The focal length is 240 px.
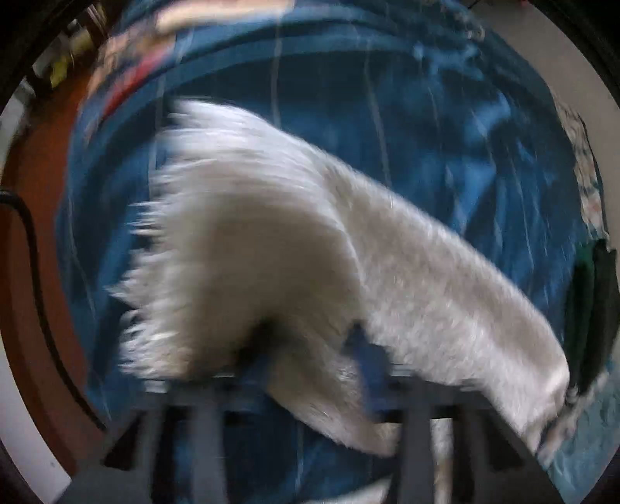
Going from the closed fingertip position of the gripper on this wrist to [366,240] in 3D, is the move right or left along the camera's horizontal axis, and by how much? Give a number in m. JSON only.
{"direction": "right", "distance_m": 0.024}

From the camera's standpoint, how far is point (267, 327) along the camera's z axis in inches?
3.39

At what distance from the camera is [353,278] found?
0.092 m

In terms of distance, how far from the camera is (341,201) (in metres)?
0.094

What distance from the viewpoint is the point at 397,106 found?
4.24 inches

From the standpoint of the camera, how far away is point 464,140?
0.402ft

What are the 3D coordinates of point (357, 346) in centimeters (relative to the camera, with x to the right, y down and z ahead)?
(1.8, 3.4, 8.7)

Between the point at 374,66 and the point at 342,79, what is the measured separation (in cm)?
2.7

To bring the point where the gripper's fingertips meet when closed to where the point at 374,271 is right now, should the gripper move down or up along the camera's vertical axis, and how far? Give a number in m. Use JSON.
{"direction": "up", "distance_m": 0.029}

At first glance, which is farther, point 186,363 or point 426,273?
point 426,273

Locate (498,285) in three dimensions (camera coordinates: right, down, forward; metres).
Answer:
(0.114, 0.017, 0.112)

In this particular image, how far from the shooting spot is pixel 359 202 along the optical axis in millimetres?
96

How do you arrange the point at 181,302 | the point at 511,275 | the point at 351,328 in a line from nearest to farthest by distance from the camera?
the point at 181,302
the point at 351,328
the point at 511,275

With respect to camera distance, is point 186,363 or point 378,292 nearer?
point 186,363

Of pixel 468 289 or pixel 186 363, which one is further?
pixel 468 289

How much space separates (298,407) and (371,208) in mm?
93

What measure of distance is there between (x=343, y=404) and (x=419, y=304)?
58mm

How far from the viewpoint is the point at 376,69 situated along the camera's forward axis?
10.2cm

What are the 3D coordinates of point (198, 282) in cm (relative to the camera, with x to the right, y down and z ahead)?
(-3.6, 0.8, 7.0)

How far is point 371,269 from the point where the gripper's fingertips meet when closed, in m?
0.050

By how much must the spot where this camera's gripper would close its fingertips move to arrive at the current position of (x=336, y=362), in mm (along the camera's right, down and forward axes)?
(10, 8, -40)

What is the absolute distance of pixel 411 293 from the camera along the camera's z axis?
10.4 cm

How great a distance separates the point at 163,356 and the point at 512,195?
235 mm

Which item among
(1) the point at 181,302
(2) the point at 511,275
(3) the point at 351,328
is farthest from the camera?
(2) the point at 511,275

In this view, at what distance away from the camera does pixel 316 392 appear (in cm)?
9.1

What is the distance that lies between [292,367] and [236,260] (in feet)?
0.164

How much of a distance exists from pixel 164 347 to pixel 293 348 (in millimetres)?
50
